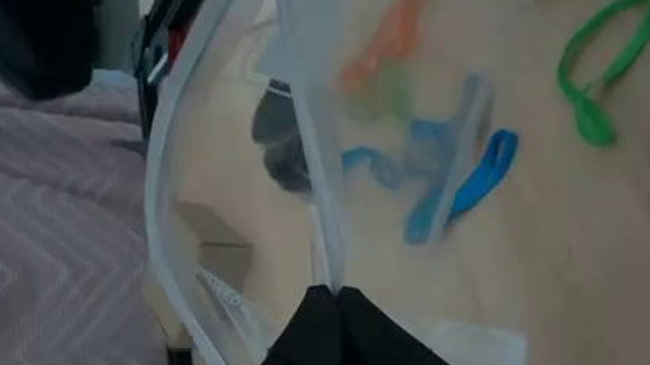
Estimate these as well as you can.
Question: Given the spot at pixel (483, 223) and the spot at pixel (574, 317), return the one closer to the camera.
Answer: The spot at pixel (574, 317)

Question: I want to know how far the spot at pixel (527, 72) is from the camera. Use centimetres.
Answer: 26.4 cm

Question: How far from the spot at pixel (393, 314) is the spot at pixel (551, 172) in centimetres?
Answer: 12.4 cm

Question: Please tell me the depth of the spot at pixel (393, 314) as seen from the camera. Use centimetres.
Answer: 30.8 cm

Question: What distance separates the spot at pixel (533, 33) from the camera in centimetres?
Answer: 26.4 cm

